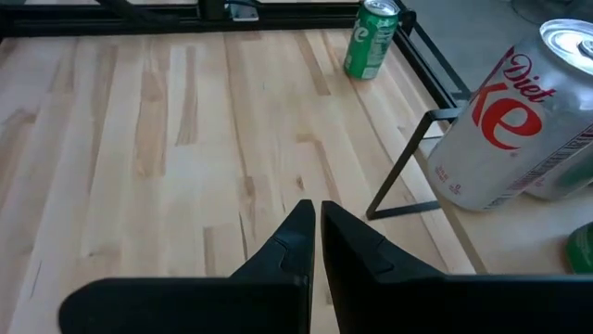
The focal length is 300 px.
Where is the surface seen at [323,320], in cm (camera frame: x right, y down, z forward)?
(3.0, 16.0, 30.9)

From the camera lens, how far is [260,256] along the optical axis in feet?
0.216

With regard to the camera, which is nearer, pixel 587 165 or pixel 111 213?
pixel 587 165

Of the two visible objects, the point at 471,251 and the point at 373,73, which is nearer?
the point at 471,251

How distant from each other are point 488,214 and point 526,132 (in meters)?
0.093

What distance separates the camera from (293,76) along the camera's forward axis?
53.6 cm

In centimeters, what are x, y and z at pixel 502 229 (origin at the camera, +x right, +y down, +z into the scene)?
(15.7, 4.9, 22.5)

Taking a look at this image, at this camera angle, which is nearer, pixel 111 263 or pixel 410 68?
pixel 111 263

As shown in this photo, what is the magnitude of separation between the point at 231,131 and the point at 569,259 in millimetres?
390

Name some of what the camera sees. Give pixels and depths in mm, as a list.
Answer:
- Diet Coke can [514,121]: 164 mm
- black post [397,171]: 299 mm

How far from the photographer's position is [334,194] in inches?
15.74

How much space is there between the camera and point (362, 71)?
52.3 centimetres

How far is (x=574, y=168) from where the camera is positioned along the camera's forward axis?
20.7cm

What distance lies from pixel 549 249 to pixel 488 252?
0.160 feet

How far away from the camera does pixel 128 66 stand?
0.510 m

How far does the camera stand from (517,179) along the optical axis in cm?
18.6

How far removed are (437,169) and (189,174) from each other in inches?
11.71

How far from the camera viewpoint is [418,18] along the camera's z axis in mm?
2364
